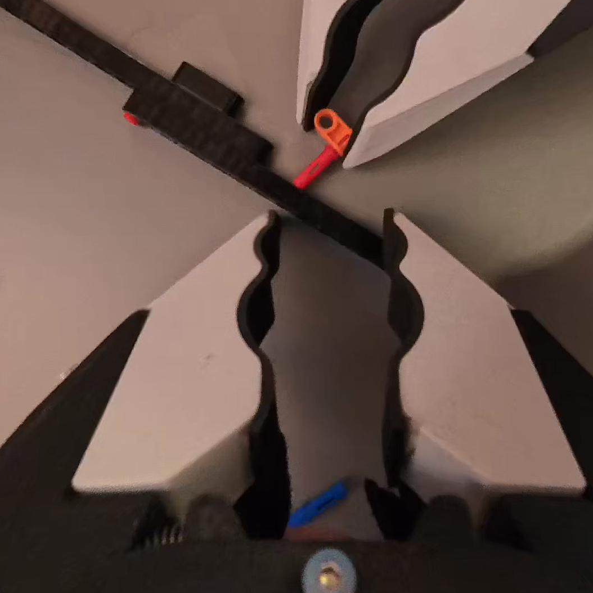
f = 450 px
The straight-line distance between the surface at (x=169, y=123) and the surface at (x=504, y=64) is 10.0 centimeters.
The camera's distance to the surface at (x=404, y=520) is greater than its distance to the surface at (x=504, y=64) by 6.4 centimeters.
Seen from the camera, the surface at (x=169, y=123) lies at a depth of 14.5 centimeters.
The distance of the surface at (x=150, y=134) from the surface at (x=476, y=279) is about 11.5 centimeters.
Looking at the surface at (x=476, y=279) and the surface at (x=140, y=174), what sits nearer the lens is the surface at (x=476, y=279).
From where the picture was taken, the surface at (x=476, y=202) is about 15.4 centimeters away.
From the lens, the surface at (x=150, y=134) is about 15.2 centimeters away.
